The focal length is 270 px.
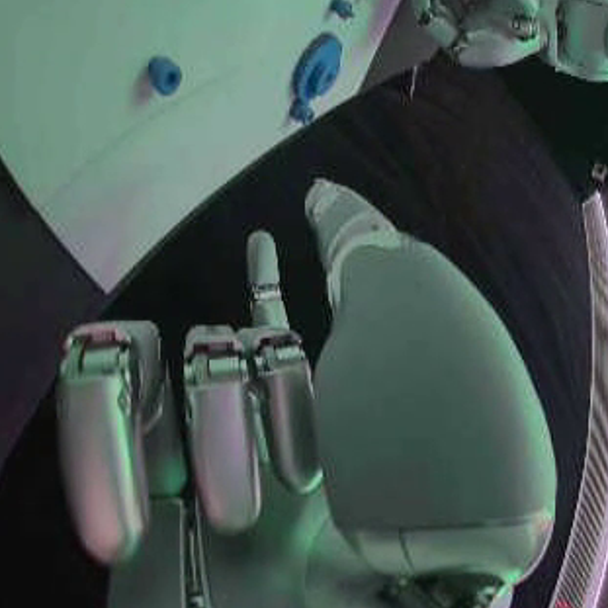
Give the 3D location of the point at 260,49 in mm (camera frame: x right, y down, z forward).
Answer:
(-34, -143, 153)

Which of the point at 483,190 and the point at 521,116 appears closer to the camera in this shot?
the point at 483,190

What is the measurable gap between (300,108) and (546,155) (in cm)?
235.4

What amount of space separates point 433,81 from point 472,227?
791 millimetres

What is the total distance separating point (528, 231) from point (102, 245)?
153.7 centimetres

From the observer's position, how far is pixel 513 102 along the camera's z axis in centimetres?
147.4

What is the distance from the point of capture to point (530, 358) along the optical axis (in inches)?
31.03

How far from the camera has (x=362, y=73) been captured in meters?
0.312

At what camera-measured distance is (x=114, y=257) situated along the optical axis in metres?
0.171

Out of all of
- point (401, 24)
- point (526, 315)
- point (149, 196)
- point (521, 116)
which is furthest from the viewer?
point (521, 116)

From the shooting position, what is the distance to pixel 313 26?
0.568 feet

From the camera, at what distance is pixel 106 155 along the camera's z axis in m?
0.109

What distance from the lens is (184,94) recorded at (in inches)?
5.06

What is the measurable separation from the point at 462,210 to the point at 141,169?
1040 millimetres

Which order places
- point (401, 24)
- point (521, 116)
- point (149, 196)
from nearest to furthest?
1. point (149, 196)
2. point (401, 24)
3. point (521, 116)

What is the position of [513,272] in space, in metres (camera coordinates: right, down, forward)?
(0.861, -0.103, 0.871)

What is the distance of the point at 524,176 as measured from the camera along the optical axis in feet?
3.794

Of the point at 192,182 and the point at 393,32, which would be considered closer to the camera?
the point at 192,182

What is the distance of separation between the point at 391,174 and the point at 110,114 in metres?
0.850

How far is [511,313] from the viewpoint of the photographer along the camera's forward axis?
0.810 meters

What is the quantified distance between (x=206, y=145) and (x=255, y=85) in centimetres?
5.4

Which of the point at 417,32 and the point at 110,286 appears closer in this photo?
the point at 110,286

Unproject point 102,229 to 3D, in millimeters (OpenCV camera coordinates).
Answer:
(-133, -38, 143)
